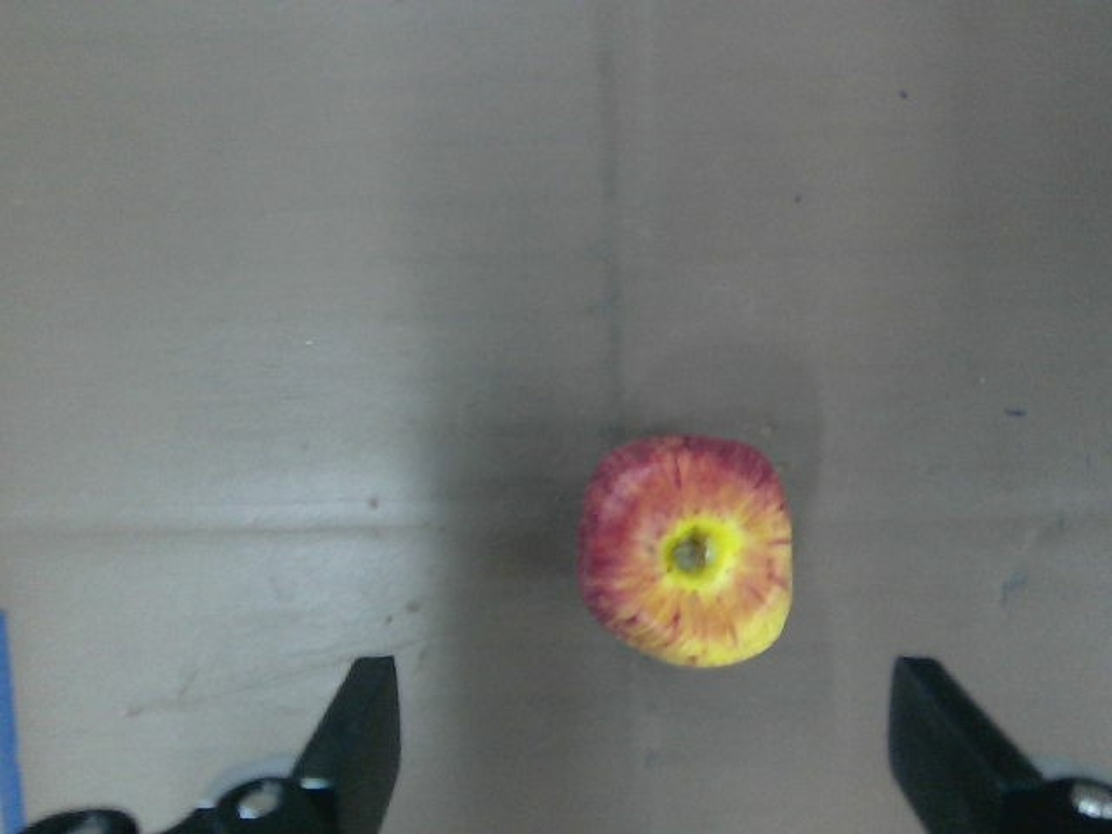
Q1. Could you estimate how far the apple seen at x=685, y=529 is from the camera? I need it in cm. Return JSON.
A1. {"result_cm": 23}

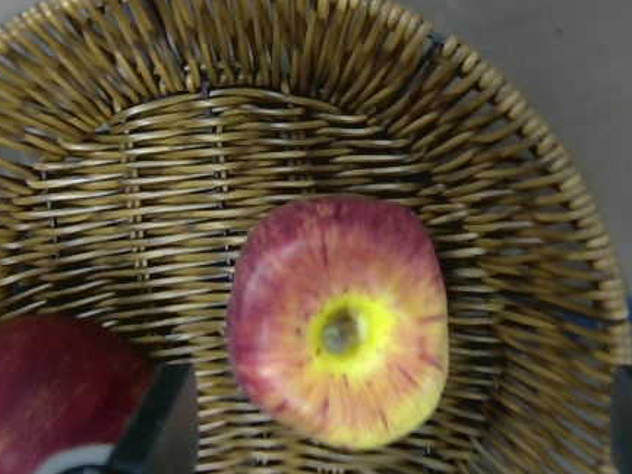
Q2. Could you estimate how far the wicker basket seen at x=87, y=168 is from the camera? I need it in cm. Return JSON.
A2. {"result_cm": 24}

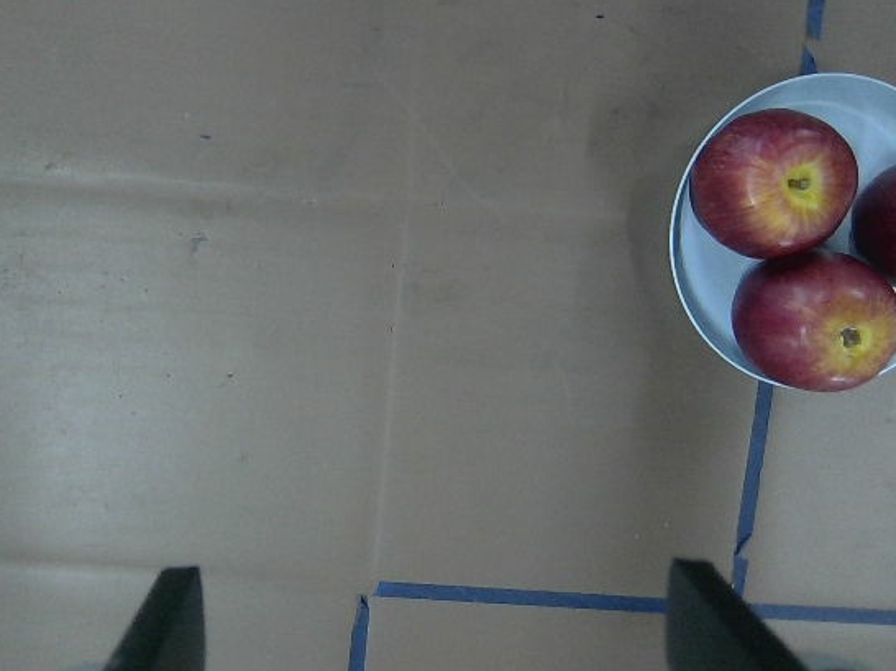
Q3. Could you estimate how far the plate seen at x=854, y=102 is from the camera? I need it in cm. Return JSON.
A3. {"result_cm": 45}

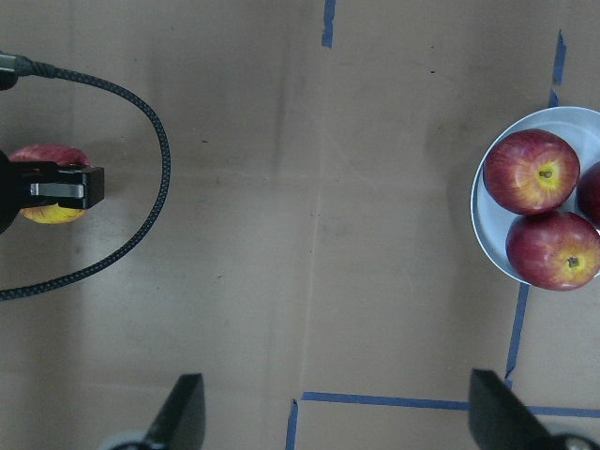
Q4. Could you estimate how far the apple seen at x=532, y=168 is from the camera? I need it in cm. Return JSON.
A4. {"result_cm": 38}

